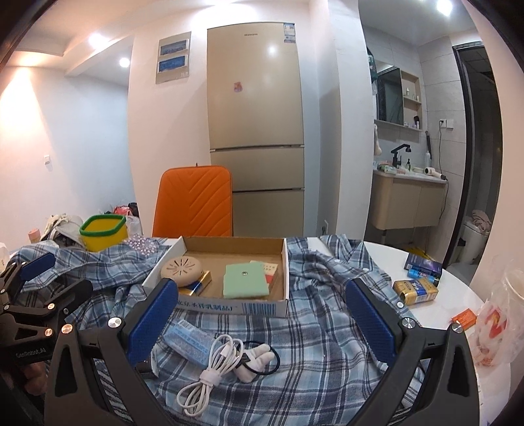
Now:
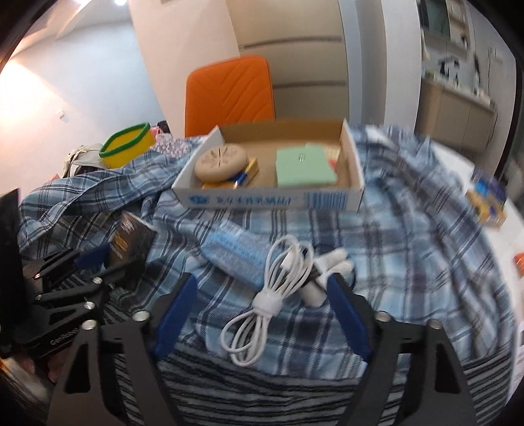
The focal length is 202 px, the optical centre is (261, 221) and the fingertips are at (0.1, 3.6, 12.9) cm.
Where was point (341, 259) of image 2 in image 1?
[266, 351]
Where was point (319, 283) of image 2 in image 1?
[249, 366]
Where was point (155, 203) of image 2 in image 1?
[127, 293]
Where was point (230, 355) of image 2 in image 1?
[183, 410]
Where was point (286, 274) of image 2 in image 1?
[224, 359]
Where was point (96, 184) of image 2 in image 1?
[81, 265]
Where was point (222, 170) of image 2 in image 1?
[182, 279]
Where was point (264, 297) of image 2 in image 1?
[208, 373]
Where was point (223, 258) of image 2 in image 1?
[180, 345]
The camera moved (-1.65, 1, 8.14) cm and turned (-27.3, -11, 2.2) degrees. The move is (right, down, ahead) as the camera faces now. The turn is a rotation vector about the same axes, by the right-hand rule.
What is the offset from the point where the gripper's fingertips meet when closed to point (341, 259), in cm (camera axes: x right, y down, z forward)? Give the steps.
Match in image 1: (266, 351)
Lens distortion: too large to triangulate
Depth ~ 16.1 cm
Right of the camera ~ 6.8 cm
Down from the camera ~ 3.3 cm
Offset = (right, down, depth) - fingertips = (6.8, 3.3, 16.1) - (0.1, 3.6, 12.9) = (6.7, -0.3, 3.2) cm
Between the fingers? no
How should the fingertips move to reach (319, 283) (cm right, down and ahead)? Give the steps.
Match in image 1: (249, 366)
Lens distortion: too large to triangulate
Depth ~ 15.3 cm
Right of the camera ~ 4.6 cm
Down from the camera ~ 5.0 cm
Offset = (right, down, depth) - fingertips = (4.6, 5.0, 15.3) - (0.1, 3.6, 12.9) = (4.5, 1.4, 2.4) cm
Between the fingers? no
